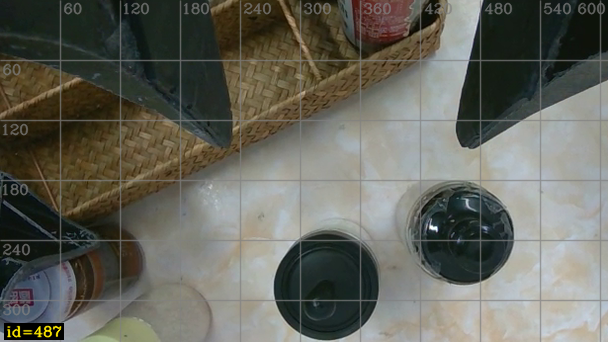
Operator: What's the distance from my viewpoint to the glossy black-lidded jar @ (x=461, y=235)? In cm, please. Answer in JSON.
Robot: {"result_cm": 22.5}
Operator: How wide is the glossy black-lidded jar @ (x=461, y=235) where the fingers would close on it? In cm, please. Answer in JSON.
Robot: {"result_cm": 6.0}
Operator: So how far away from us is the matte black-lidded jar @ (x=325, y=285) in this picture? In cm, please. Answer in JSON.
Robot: {"result_cm": 23.5}
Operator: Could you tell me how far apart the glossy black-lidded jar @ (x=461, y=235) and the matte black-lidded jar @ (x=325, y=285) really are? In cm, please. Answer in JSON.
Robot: {"result_cm": 7.8}
